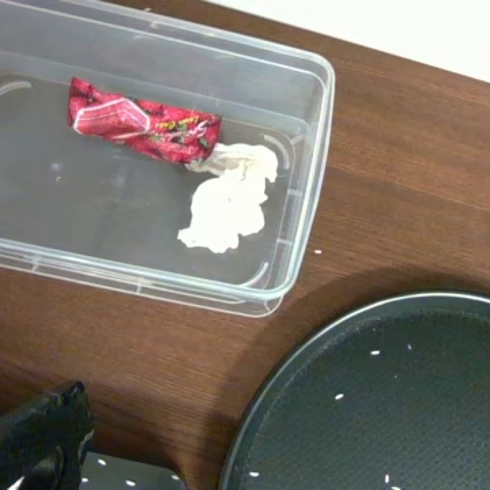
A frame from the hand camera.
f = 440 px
The real-world width of the red wrapper is close to 44 mm.
Along its longest axis, the red wrapper measures 133 mm.
Relative to the camera, the white tissue at pixel (230, 196) sits at a depth of 362 mm.
The depth at the red wrapper is 380 mm.
